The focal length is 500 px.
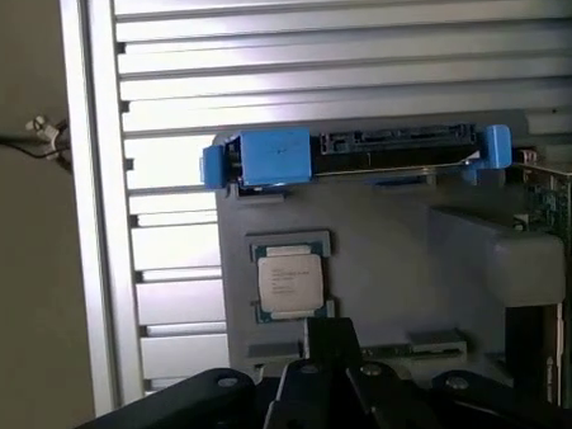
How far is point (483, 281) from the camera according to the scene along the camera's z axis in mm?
225

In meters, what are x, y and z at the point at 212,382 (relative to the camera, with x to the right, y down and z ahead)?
(-0.015, 0.035, 0.105)

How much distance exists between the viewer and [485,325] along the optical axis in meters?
0.34

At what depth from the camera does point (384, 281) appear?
0.34 meters

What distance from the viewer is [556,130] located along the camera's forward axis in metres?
0.34

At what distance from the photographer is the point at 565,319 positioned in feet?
0.89

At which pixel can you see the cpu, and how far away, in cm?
(289, 284), 32.9 cm

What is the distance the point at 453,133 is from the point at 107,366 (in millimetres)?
285

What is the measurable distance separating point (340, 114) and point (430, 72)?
0.223ft

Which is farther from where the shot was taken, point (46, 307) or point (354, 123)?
point (46, 307)

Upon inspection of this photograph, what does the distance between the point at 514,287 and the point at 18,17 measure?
1.25 m

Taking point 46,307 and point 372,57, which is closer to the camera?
point 372,57

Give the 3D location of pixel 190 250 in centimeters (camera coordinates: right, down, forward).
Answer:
(-6.6, 2.5, 34.8)

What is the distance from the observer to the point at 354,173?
192mm

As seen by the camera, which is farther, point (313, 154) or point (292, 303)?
point (292, 303)

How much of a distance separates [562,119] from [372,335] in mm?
200

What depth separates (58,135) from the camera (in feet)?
2.79

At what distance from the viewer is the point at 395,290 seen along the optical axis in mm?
344
